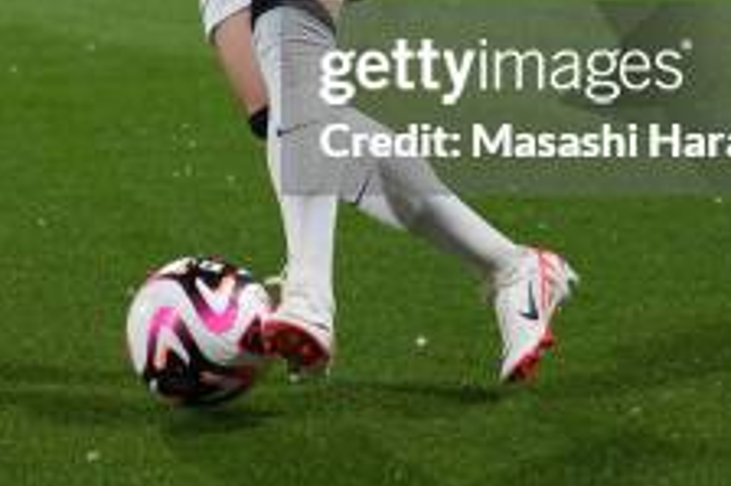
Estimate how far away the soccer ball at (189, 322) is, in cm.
535.2
